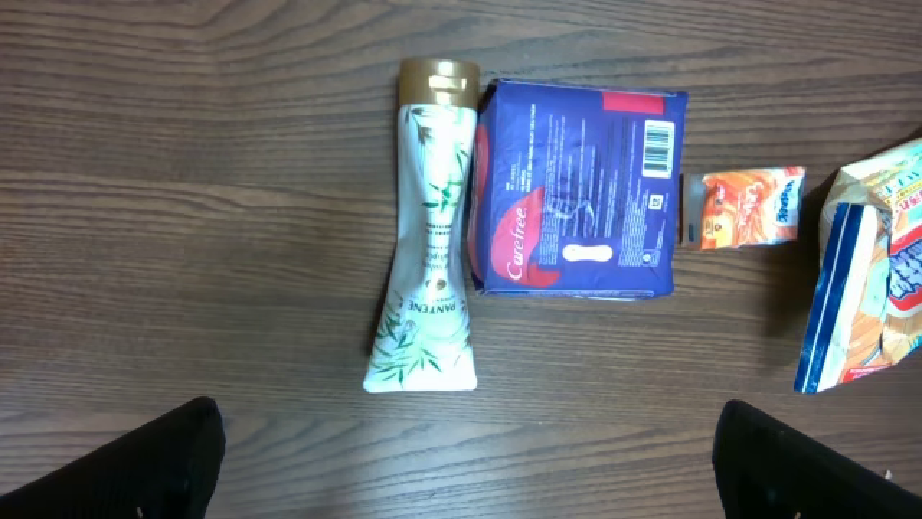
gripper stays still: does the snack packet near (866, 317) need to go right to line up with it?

No.

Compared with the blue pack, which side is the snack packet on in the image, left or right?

Right.

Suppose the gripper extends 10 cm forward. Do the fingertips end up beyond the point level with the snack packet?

No.

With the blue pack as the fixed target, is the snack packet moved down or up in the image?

Up.

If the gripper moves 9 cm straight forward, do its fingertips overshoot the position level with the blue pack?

No.

